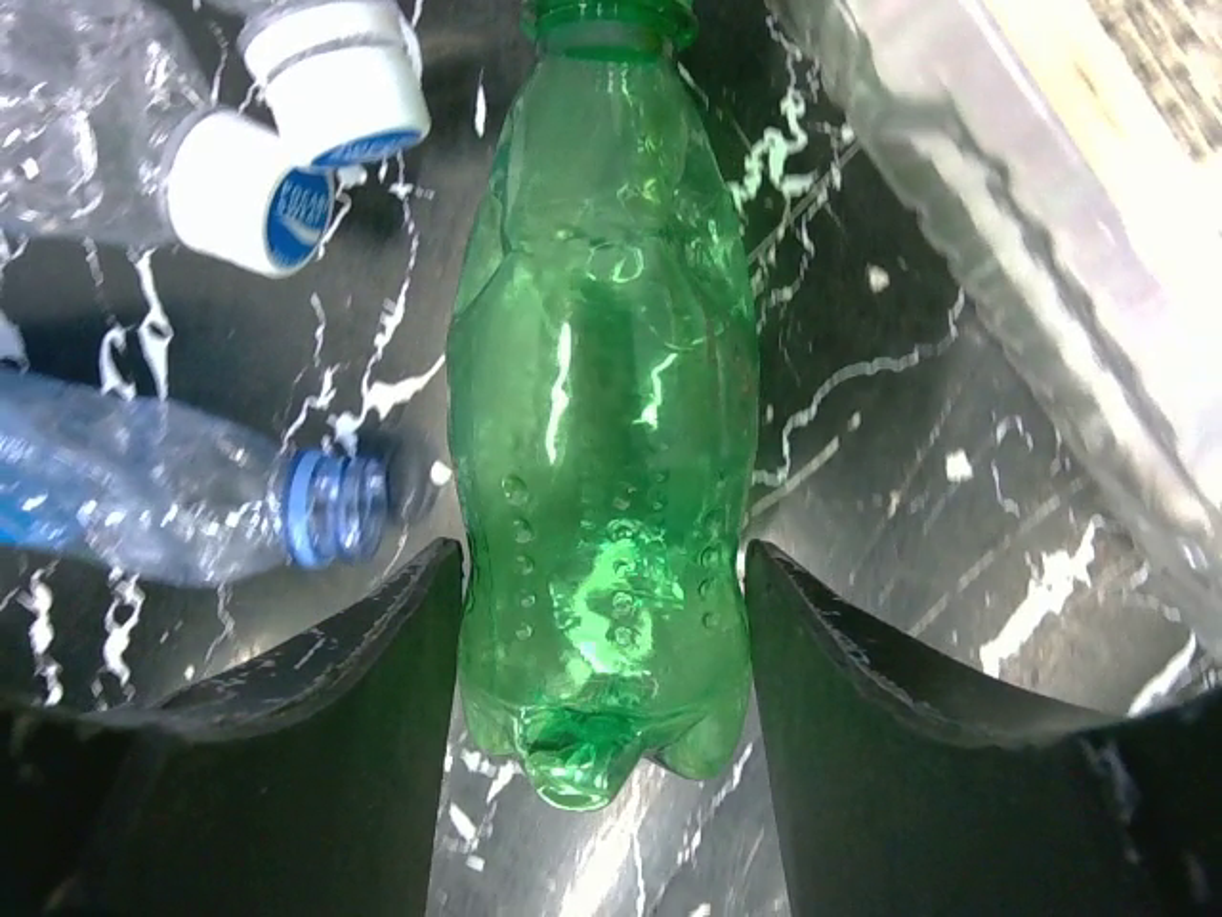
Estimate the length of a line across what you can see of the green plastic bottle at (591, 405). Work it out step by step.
Actual size ≈ 5.9 cm
Endpoints: (449, 405), (757, 405)
Size in pixels = 757 − 449 = 308 px
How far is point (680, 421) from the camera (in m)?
0.131
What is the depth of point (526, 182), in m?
0.128
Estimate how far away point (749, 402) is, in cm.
14.3
